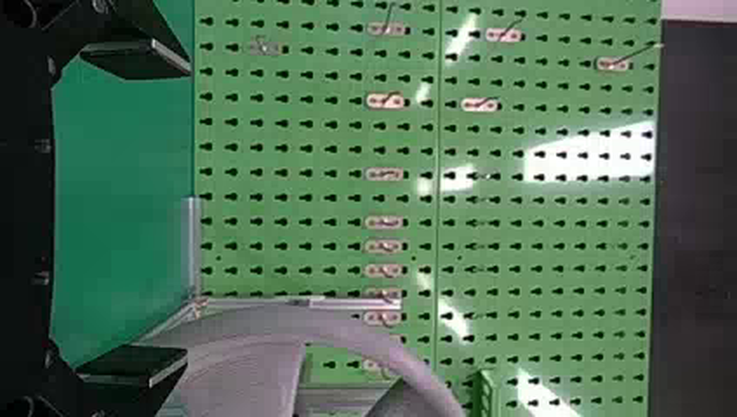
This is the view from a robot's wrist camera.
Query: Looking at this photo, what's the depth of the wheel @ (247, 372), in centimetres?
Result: approx. 23.2 centimeters
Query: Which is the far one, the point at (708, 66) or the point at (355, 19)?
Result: the point at (708, 66)
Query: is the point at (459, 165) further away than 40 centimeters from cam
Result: yep
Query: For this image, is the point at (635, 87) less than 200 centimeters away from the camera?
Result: yep
